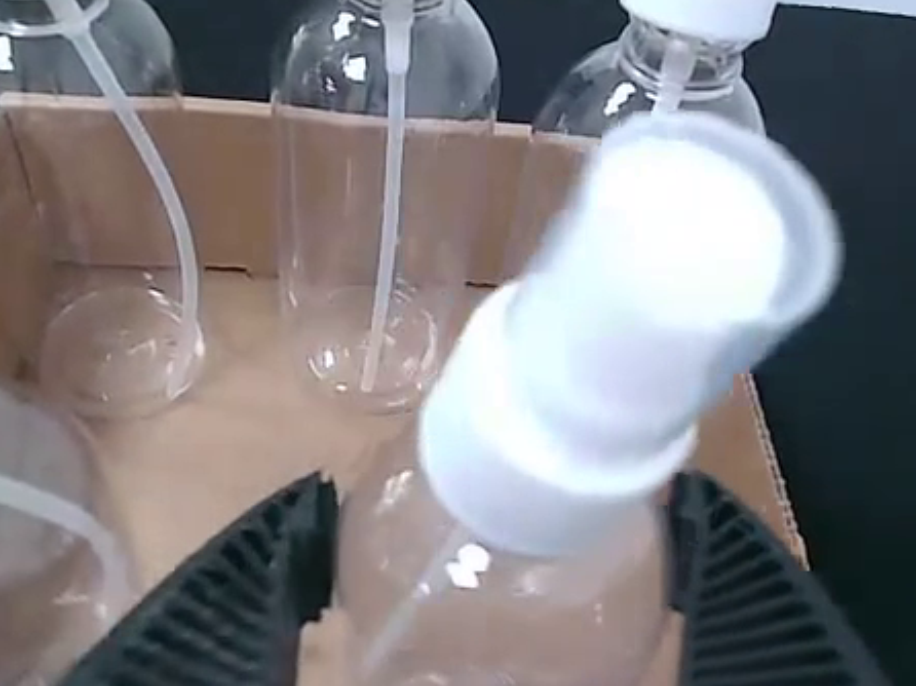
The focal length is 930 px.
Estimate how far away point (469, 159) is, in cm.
18.3
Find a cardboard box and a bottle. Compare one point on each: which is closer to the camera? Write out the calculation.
Cardboard box: at (189, 467), depth ≈ 21.9 cm
Bottle: at (385, 70), depth ≈ 16.3 cm
Compare the depths: 16.3 < 21.9
Closer: bottle
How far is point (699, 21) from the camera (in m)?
0.143
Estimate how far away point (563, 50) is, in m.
0.327
